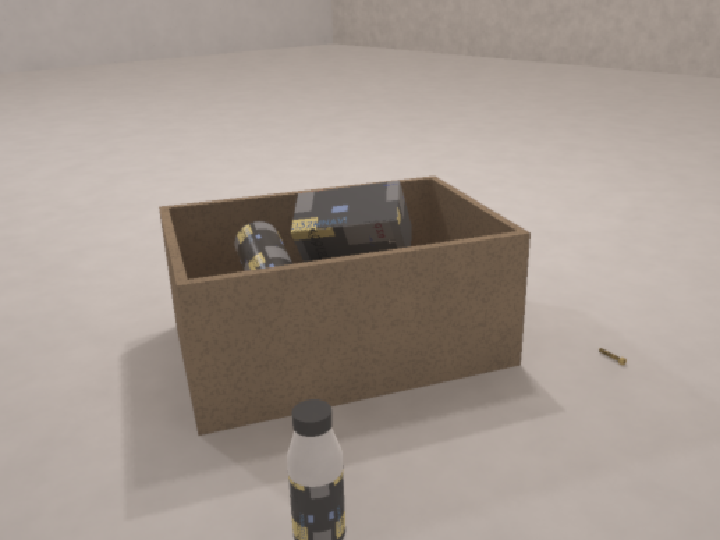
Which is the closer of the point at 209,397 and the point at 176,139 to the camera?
the point at 209,397

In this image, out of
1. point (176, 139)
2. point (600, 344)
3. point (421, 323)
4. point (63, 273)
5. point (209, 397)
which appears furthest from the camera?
point (176, 139)

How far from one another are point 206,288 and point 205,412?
0.450ft

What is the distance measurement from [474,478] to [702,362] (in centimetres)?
36.3

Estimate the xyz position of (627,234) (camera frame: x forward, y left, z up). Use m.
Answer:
(1.229, -0.484, 0.064)

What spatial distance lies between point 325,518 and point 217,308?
23.5 cm

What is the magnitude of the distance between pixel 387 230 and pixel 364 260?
0.260 ft

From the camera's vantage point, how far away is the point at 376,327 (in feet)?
2.428

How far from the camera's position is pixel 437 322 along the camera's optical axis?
0.763 m

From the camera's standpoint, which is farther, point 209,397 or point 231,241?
point 231,241

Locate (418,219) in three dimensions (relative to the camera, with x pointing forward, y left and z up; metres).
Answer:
(0.992, -0.084, 0.073)

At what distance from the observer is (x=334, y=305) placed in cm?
71.4

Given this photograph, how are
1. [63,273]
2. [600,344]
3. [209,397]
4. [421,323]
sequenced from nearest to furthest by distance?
[209,397] < [421,323] < [600,344] < [63,273]

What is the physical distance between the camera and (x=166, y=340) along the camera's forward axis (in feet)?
2.991

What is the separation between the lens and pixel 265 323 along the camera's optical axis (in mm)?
696

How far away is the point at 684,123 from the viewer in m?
2.133

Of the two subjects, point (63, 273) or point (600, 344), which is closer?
point (600, 344)

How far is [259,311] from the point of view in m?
0.689

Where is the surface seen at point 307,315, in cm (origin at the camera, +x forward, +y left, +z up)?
(70.8, 5.4, -4.6)

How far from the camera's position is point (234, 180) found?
1.624 m

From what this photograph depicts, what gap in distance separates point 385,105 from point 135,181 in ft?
3.811

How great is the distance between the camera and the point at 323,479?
523 mm

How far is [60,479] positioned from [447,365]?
0.412 metres
